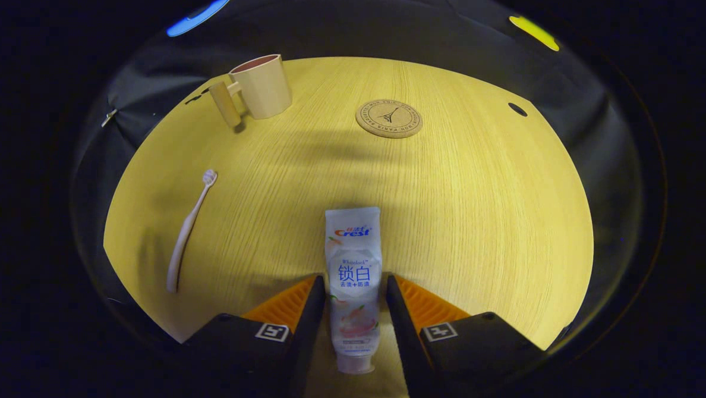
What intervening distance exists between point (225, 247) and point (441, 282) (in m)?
0.214

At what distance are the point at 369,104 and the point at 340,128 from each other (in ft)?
0.249

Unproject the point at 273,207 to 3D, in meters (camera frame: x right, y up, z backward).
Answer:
(-0.081, -0.010, -0.183)

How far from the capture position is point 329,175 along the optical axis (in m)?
0.199

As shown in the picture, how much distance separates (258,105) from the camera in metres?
0.231

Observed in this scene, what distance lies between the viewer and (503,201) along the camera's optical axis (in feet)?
0.574

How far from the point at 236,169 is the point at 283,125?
0.321ft

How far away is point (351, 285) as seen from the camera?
122mm

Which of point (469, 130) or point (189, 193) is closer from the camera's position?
point (189, 193)

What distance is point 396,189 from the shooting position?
188 millimetres

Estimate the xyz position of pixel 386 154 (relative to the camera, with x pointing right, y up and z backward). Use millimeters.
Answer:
(38, 57, -210)

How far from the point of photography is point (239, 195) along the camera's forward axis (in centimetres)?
19.1

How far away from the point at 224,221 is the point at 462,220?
0.252 meters

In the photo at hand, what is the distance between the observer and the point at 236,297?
0.138 m

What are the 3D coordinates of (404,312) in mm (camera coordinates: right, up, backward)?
(29, -74, -89)

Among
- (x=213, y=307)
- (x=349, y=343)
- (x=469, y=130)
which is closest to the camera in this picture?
(x=349, y=343)

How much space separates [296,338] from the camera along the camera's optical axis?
64 mm

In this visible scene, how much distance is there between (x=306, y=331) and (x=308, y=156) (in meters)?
0.195

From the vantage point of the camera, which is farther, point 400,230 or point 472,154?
point 472,154

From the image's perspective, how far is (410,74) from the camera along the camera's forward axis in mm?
329

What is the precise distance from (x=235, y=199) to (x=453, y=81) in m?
0.497

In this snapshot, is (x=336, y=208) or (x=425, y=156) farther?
(x=425, y=156)

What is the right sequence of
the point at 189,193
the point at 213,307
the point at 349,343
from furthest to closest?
the point at 189,193 → the point at 213,307 → the point at 349,343
